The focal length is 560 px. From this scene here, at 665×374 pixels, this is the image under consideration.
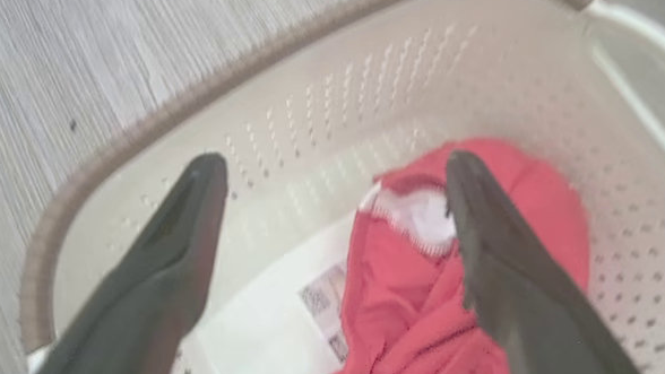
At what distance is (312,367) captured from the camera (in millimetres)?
365

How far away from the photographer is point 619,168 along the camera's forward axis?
30.0cm

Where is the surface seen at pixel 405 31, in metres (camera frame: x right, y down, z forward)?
(0.038, -0.084, 0.286)

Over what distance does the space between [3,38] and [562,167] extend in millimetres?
399

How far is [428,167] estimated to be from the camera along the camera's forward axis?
1.082 ft

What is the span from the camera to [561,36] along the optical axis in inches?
10.85

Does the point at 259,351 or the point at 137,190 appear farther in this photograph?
the point at 259,351

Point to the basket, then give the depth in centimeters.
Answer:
[226,84], 24.3 centimeters

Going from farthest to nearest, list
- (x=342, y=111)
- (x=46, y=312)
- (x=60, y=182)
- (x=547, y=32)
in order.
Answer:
(x=60, y=182), (x=342, y=111), (x=547, y=32), (x=46, y=312)

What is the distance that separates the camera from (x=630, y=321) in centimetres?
30.9

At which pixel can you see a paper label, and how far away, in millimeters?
[324,301], 370 millimeters

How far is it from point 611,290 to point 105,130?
34.6cm

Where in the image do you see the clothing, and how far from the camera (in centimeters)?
[425,323], 32.0 centimeters

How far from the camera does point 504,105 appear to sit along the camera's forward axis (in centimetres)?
34.3

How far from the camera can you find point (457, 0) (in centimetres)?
27.5

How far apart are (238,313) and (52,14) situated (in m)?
0.257

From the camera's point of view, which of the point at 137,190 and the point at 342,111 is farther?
the point at 342,111

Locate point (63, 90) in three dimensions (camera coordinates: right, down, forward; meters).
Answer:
(-0.193, -0.069, 0.392)

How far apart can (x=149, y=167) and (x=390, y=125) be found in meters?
0.181

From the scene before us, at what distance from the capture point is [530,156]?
0.341 m
